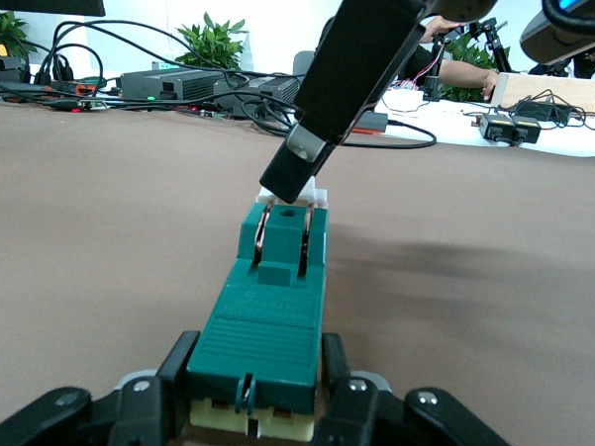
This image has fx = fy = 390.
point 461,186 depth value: 40.8 cm
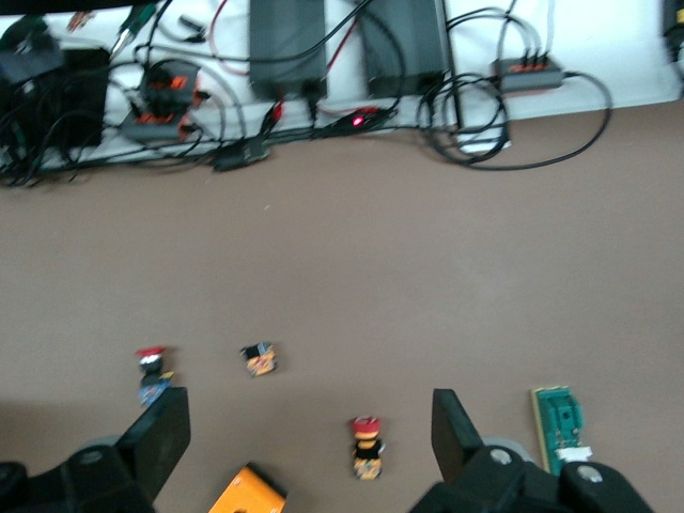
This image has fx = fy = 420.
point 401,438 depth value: 57.4 cm
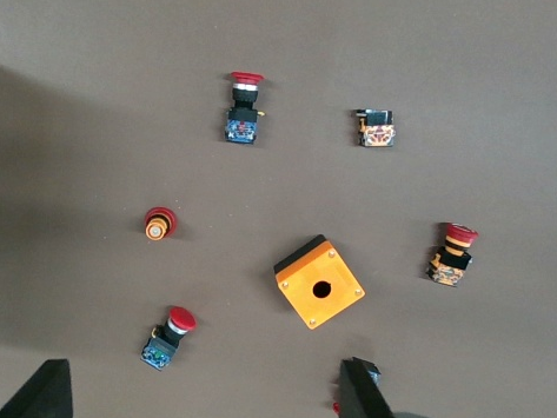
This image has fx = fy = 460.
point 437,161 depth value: 57.9 cm
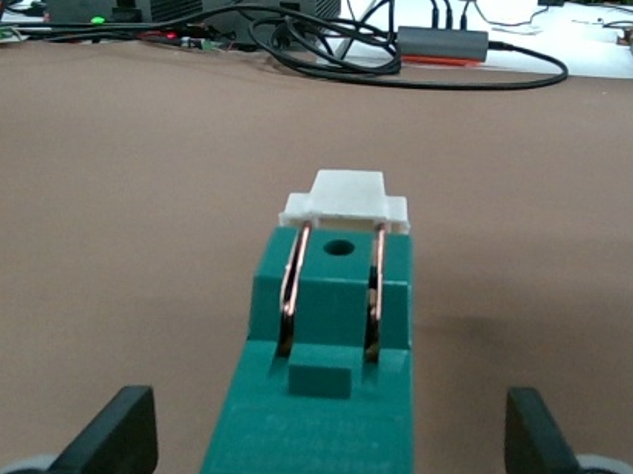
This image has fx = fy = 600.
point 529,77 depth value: 52.2 cm
